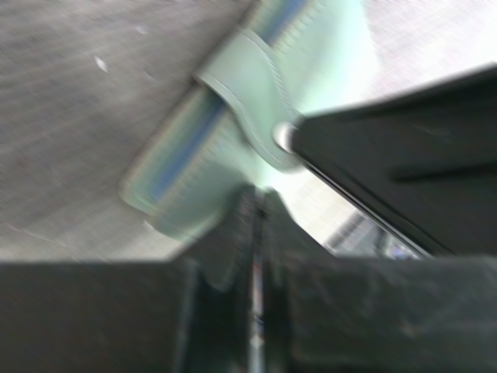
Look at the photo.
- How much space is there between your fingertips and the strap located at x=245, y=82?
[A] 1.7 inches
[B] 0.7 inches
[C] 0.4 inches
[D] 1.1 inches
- [A]
